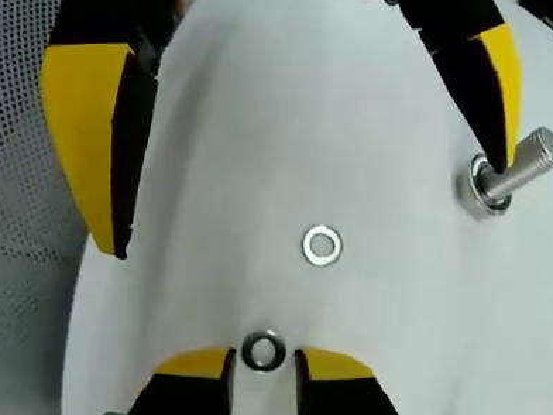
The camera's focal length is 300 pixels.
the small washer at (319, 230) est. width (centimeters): 1.9
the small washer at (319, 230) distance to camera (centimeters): 13.7
